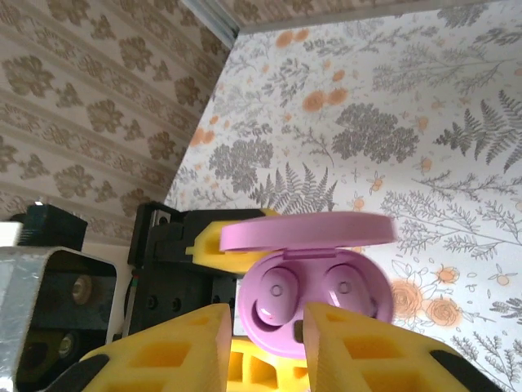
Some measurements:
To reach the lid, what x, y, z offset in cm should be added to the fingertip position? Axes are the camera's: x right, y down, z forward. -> [1.5, -2.6, -0.2]
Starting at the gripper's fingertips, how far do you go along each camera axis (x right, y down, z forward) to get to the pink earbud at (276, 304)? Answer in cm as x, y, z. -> [0.3, 0.4, 2.4]
